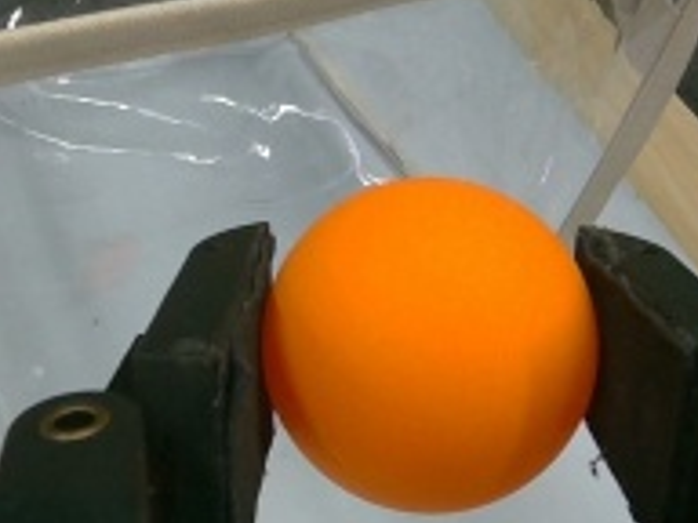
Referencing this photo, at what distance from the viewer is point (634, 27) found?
246 millimetres

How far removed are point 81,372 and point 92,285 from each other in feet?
0.132

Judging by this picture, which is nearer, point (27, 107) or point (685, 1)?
point (685, 1)

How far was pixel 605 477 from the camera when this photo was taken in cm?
32.7

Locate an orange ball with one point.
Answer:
(427, 343)

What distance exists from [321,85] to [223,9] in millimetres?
285

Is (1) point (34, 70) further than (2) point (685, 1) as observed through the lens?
No

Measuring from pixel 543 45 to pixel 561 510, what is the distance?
10.72 inches

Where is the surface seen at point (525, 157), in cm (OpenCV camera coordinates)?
(9.3, -5.4, 41.2)

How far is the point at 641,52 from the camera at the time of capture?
23.9 centimetres

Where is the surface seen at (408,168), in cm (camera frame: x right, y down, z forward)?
(3.0, -4.6, 39.5)

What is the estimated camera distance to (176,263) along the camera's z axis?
1.145 ft

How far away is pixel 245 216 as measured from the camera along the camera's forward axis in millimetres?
368

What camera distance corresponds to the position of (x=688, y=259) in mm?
405

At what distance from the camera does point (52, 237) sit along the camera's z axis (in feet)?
1.138

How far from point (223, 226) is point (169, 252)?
2.8 cm

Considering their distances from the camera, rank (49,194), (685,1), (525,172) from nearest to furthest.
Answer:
(685,1)
(49,194)
(525,172)

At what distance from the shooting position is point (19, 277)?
0.334m
